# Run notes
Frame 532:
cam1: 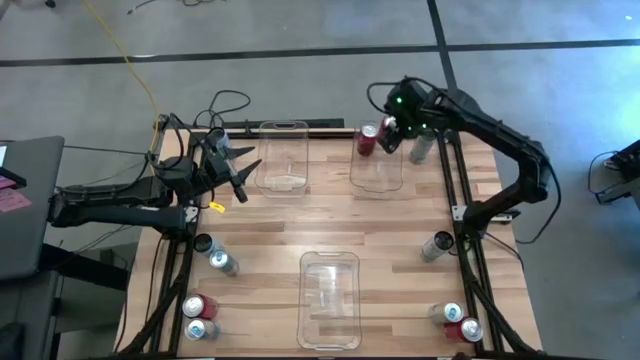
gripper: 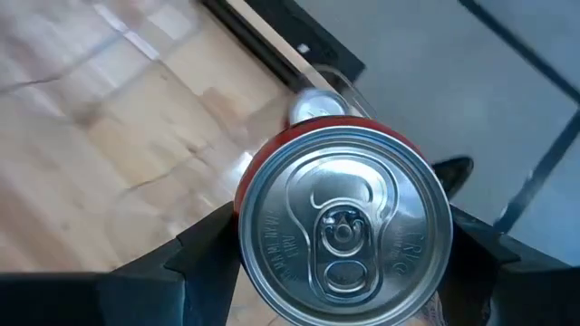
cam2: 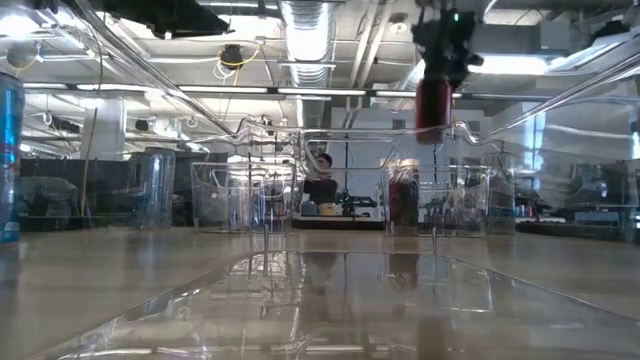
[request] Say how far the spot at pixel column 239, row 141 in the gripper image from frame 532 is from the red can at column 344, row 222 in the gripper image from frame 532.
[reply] 12.3 in
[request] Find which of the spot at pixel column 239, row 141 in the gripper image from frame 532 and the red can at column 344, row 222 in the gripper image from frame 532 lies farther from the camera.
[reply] the spot at pixel column 239, row 141 in the gripper image from frame 532
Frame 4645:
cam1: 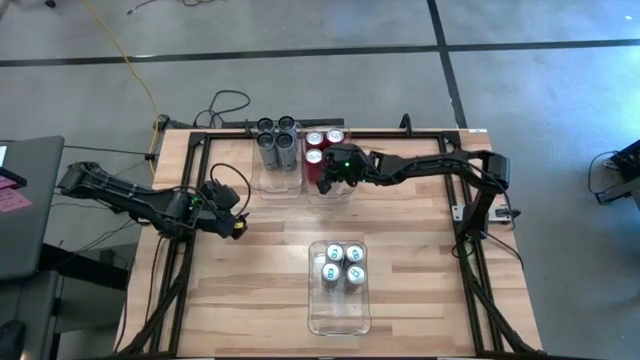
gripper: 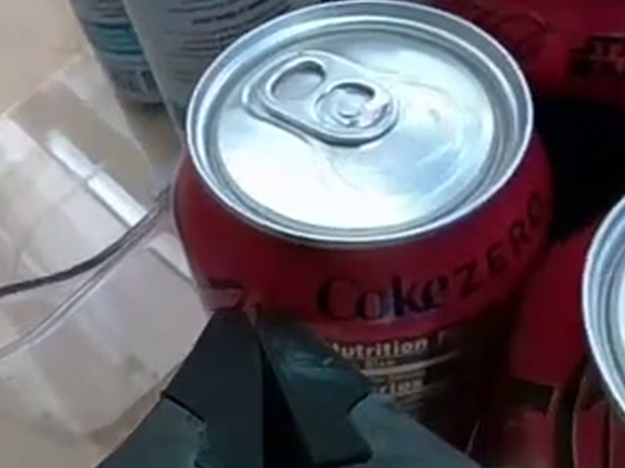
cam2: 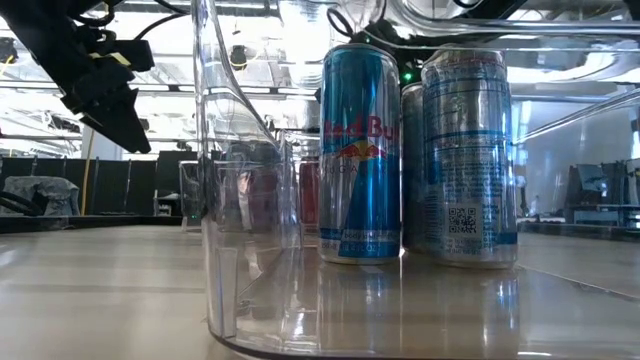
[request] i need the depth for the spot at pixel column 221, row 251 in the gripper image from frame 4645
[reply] 4.6 in
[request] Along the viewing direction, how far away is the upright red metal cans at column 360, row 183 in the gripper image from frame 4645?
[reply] 4.5 in
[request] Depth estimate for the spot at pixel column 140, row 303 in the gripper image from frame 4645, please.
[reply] 9.8 in
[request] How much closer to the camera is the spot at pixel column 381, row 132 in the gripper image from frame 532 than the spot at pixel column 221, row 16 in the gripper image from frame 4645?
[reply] 4.5 in
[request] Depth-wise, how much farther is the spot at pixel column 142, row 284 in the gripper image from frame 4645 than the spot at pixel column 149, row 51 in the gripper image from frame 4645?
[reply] 2.1 in
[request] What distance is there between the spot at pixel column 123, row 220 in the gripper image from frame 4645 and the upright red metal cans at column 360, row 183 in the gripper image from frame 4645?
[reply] 6.9 in
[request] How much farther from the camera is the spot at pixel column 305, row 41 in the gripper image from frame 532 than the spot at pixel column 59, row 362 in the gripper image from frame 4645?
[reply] 6.5 in
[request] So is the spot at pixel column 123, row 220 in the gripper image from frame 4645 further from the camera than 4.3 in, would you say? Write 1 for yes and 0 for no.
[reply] 1
